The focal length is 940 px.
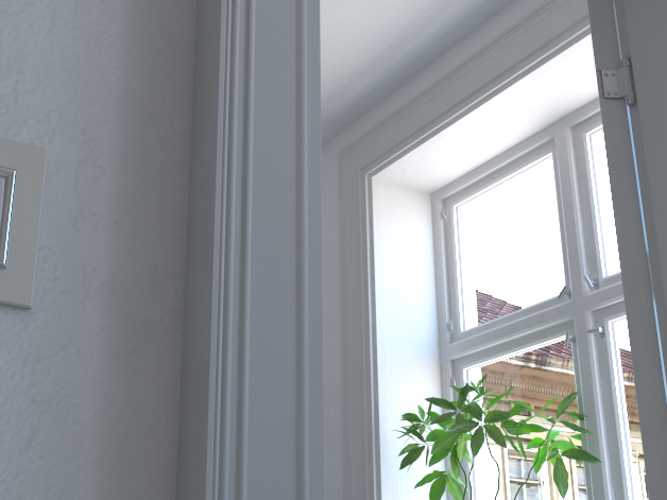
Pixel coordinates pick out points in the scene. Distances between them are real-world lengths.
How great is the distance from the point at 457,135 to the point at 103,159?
2.73 meters

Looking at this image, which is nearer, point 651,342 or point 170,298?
point 170,298

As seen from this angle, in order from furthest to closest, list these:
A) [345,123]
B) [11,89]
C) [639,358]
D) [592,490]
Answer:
1. [345,123]
2. [592,490]
3. [639,358]
4. [11,89]

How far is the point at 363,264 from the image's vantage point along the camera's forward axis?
3562 millimetres

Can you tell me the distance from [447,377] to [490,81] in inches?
43.2

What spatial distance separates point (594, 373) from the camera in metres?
2.95

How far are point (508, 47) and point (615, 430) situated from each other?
125cm

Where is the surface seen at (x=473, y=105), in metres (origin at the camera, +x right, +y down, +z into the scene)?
(0.47, -0.48, 3.23)

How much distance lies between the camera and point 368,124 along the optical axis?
148 inches

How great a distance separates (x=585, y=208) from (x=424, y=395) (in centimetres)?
89

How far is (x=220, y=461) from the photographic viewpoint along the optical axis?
2.17 ft

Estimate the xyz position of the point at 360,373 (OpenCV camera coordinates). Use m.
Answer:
(0.10, 0.45, 3.43)

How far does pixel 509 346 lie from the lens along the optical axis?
10.9ft

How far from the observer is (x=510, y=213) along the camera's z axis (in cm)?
349

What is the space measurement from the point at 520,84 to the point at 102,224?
2.54 metres

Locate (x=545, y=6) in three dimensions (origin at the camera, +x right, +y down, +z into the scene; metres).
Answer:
(0.65, -0.75, 3.00)

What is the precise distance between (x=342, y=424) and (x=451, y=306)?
2.04ft

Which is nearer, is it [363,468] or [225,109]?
[225,109]

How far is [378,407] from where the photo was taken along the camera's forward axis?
3.33 m

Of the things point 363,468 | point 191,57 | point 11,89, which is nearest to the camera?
point 11,89

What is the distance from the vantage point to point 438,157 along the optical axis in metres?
3.54

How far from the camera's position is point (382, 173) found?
144 inches

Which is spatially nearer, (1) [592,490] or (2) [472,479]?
(1) [592,490]
